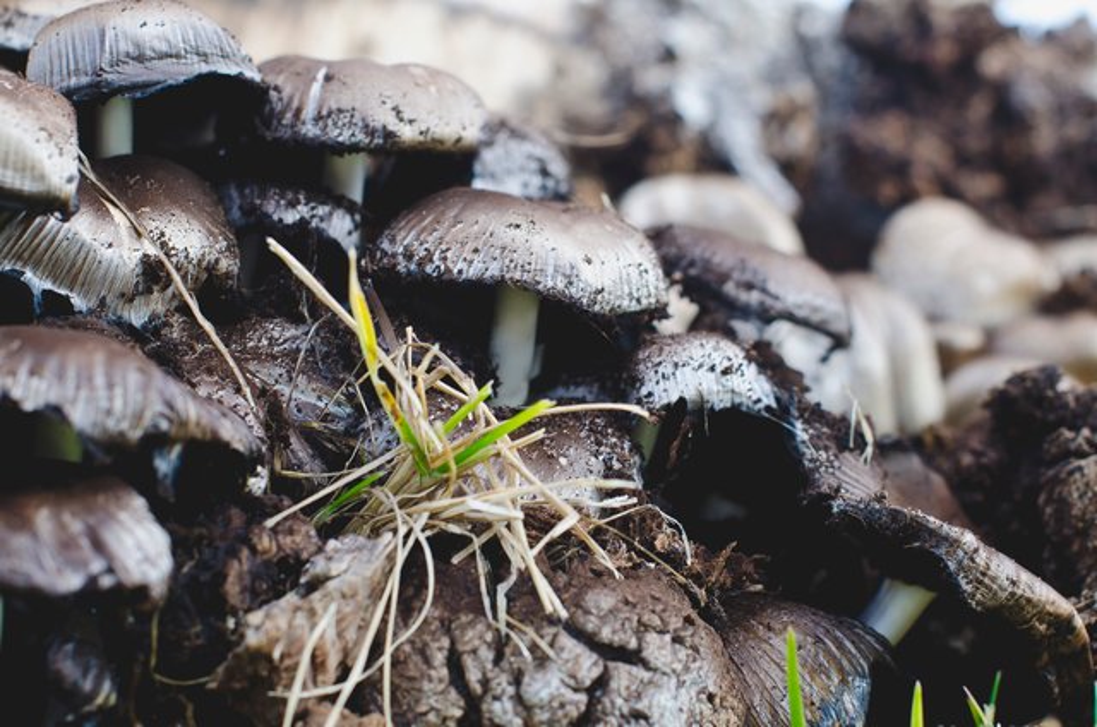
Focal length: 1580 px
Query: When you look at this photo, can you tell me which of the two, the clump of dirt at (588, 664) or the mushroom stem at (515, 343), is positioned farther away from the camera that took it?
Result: The mushroom stem.
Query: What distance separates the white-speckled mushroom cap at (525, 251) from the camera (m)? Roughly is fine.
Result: About 0.22 m.
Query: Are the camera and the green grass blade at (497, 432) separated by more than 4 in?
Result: Yes.
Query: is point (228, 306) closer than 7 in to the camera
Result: No.
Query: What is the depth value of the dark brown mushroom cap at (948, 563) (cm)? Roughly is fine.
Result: About 23 cm.
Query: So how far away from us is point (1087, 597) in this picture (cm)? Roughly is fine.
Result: About 25 cm.
